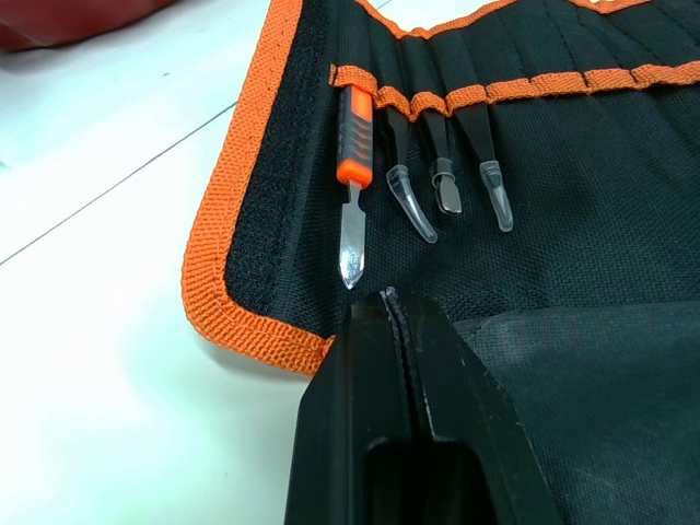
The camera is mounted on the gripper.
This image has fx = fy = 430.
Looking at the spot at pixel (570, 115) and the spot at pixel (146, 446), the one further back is the spot at pixel (570, 115).
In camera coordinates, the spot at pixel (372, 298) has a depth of ninety-two millimetres.
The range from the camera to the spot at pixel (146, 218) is one hundred forty-four millimetres.
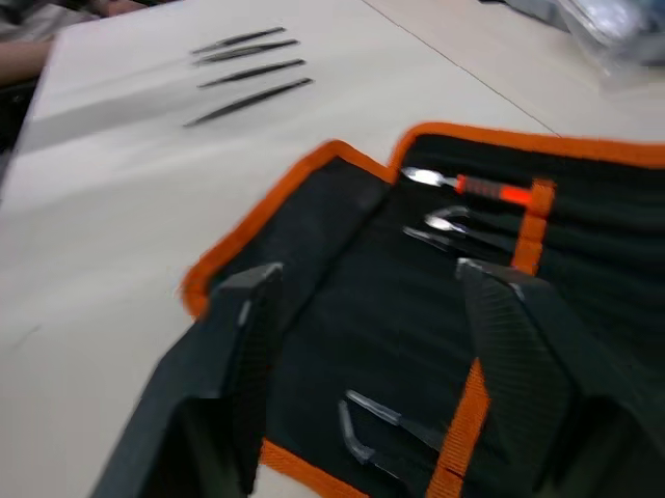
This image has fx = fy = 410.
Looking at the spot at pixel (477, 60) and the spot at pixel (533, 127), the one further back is the spot at pixel (477, 60).
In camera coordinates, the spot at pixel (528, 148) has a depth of two hundred fifteen millimetres.
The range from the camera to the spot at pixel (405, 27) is four hundred thirty-three millimetres.
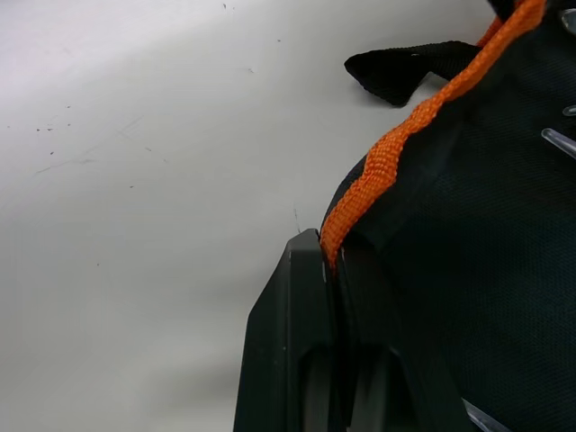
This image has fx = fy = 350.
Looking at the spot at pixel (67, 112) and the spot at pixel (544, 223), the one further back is the spot at pixel (67, 112).
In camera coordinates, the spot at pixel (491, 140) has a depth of one hundred eighteen millimetres.
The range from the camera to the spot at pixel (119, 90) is one hundred thirty-nine millimetres.
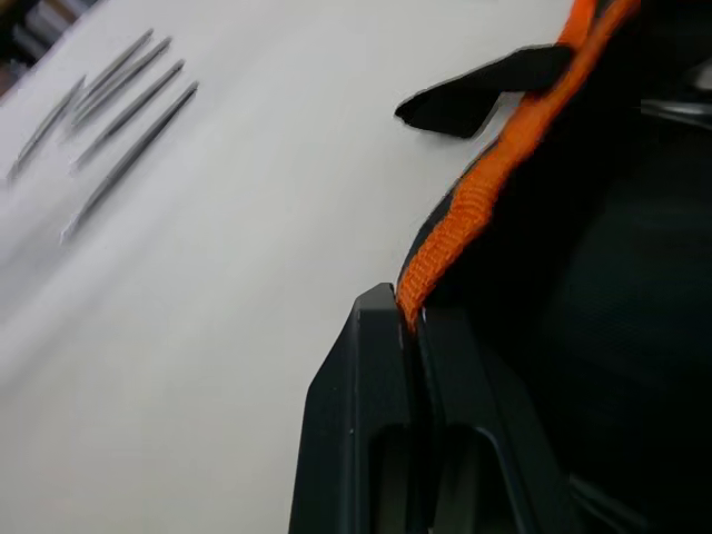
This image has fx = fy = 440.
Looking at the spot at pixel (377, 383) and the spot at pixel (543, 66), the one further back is the spot at pixel (543, 66).
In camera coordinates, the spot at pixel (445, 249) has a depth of eighty-three millimetres.
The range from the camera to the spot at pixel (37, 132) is four hundred ten millimetres.
